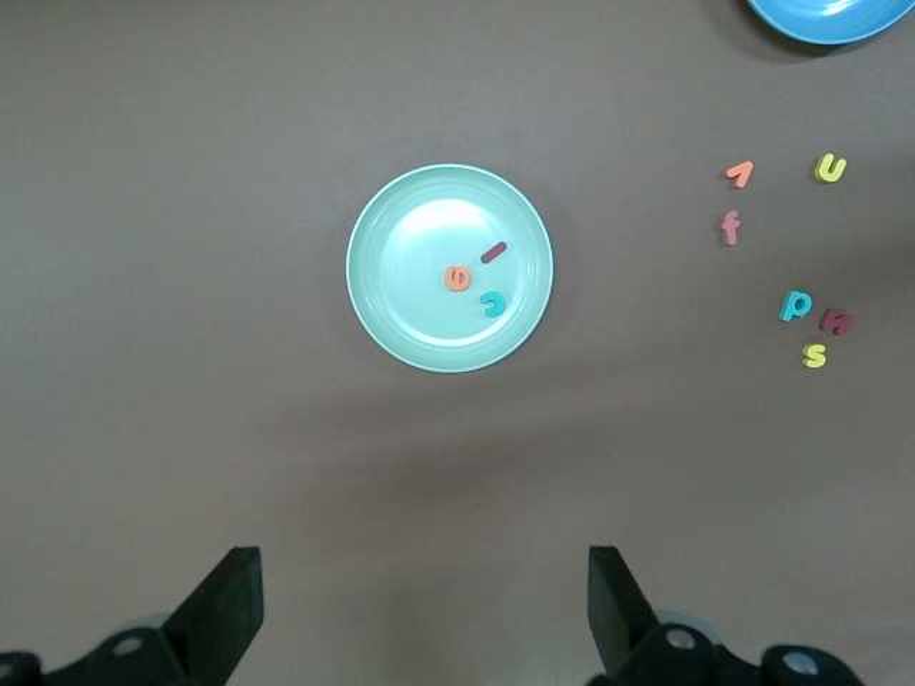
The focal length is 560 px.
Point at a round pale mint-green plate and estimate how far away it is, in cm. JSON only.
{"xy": [433, 222], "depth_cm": 53.8}
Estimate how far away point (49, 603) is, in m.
0.604
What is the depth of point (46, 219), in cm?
53.7
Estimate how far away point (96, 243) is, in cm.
54.2
